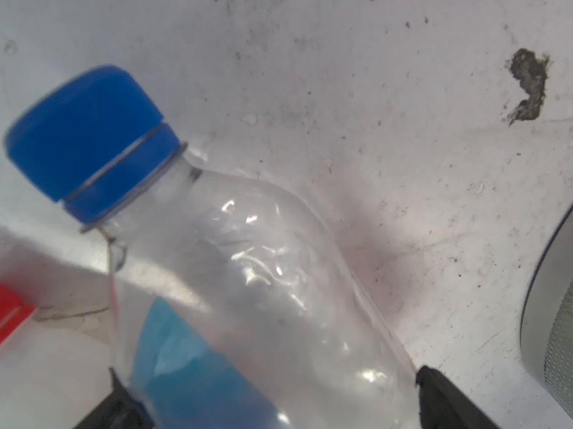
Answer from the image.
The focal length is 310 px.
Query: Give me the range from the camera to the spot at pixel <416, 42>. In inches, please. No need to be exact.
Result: 4 inches
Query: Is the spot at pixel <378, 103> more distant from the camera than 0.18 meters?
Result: no
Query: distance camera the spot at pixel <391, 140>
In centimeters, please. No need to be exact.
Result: 12 centimeters
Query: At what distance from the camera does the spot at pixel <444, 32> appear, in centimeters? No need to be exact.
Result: 11 centimeters
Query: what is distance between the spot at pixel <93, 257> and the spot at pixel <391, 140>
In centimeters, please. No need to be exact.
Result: 12 centimeters
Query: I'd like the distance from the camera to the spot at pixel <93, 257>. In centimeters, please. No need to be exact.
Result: 11 centimeters
